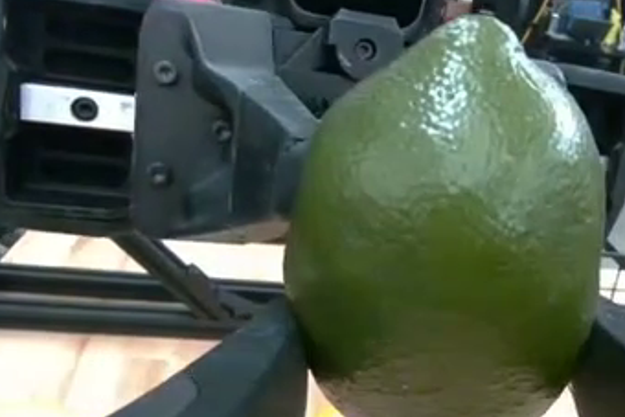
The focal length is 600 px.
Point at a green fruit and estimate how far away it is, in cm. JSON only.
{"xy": [445, 232], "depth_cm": 8.0}
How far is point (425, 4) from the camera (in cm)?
18.9
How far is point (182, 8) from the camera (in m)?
0.134
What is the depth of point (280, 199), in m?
0.104
